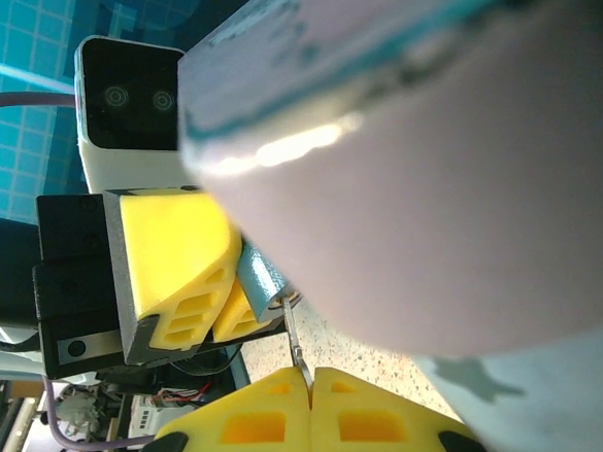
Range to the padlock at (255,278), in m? 0.097 m
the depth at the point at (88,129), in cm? 15.7 cm
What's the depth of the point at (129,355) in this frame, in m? 0.122 m
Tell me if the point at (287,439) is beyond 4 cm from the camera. Yes
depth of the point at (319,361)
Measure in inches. 11.7 in
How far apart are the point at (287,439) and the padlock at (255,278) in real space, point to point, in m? 0.042 m
